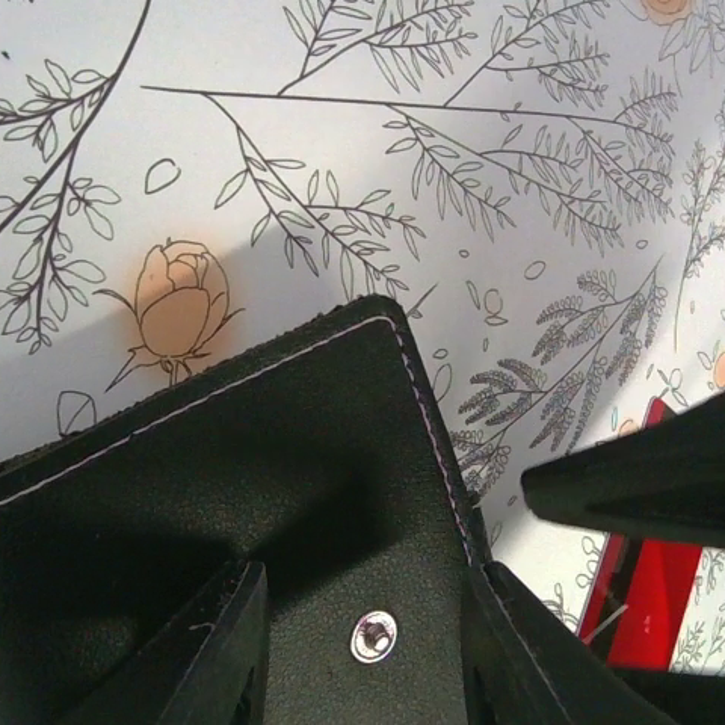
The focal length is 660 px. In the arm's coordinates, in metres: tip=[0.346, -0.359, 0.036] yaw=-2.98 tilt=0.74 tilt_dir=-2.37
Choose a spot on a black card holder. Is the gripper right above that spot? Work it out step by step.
Black card holder: at (278, 464)
Spot straight below the gripper: (333, 579)
Offset right in the picture: about -0.010 m
Offset up in the picture: about 0.020 m
Picture right, in the arm's axes = (cos(yaw), sin(yaw)) = (cos(-2.98), sin(-2.98)) = (-0.987, -0.161)
Picture up, in the arm's axes = (-sin(yaw), cos(yaw)) = (0.161, -0.987)
Move = offset right * picture right + offset up * picture up = -0.010 * (-0.987, -0.161) + 0.020 * (0.161, -0.987) = (0.013, -0.018) m
New position = tip + move = (0.346, -0.359) + (0.013, -0.018) = (0.359, -0.377) m
Length of the move = sqrt(0.013^2 + (-0.018)^2) = 0.022 m
Lined up (within 0.02 m)? 0.022 >= 0.02, so no
